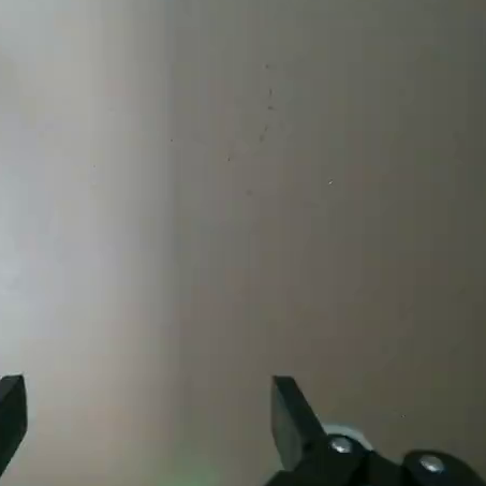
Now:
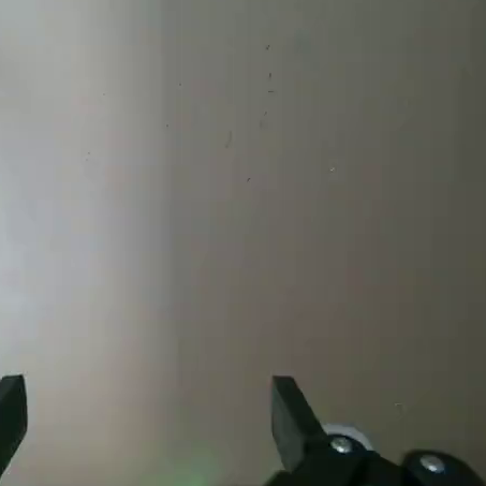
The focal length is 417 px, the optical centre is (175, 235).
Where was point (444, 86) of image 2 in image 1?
[434, 100]
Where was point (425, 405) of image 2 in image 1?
[421, 409]
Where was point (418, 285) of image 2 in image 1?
[413, 292]
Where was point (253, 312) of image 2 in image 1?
[252, 318]
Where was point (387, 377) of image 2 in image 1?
[384, 381]
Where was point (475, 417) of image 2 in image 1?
[471, 422]
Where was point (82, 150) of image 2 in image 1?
[86, 161]
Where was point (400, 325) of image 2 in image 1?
[396, 331]
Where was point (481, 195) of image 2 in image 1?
[471, 204]
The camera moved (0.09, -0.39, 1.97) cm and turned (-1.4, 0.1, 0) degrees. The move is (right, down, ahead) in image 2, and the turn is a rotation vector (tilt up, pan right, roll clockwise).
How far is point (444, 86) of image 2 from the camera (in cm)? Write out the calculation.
Same point in image 1: (434, 100)
Lens distortion: small
Without the rotation = (434, 100) rotated by (1.4, -0.1, 0) degrees = (435, 89)
Parallax in x = 435 − 444 = -9 px, too small to triangulate
Depth by eye ≈ 53.0 cm
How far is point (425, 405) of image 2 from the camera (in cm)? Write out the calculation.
Same point in image 1: (421, 409)
Lens distortion: small
Without the rotation = (421, 409) rotated by (1.4, -0.1, 0) degrees = (418, 397)
Parallax in y = 397 − 405 = -8 px, too small to triangulate
Depth by eye ≈ 61.6 cm
